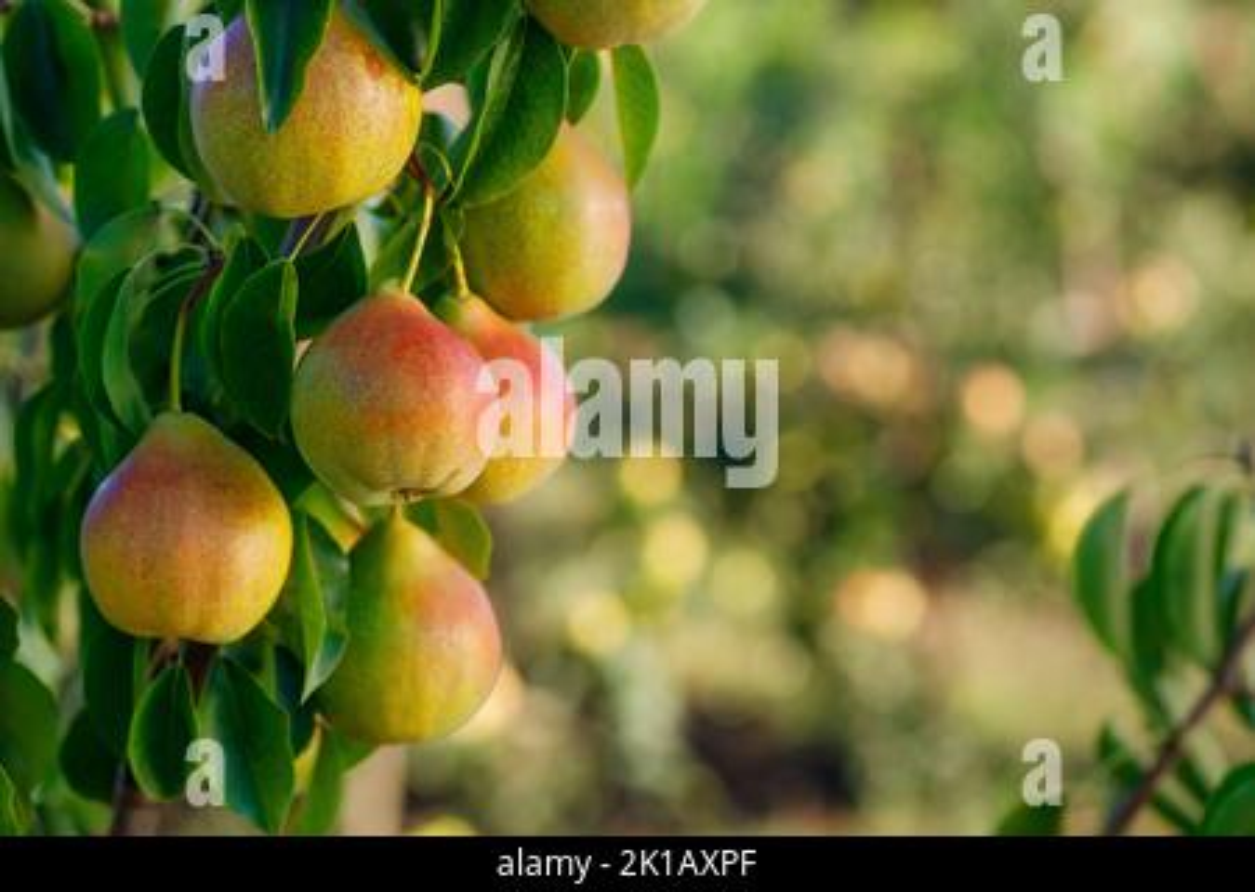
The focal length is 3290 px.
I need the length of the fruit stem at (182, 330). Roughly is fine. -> 49 millimeters.
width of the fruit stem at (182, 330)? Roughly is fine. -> 3 millimeters.
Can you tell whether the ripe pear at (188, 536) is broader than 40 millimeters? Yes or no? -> Yes.
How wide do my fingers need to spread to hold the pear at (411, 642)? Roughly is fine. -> 47 millimeters.
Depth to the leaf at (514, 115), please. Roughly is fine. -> 986 millimeters.
